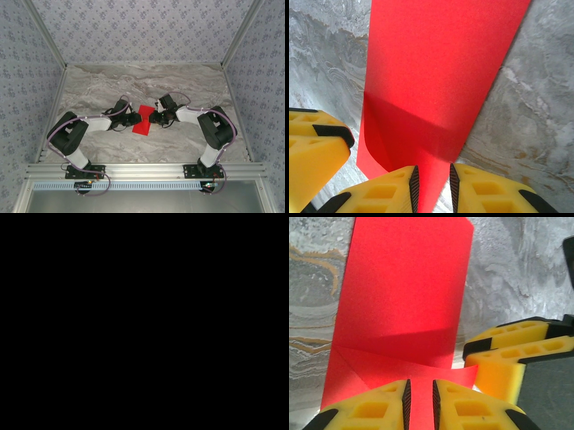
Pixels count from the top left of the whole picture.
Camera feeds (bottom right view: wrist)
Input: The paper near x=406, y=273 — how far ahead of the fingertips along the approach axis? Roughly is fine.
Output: 50 mm
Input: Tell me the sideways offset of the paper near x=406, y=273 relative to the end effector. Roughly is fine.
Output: Left by 9 mm
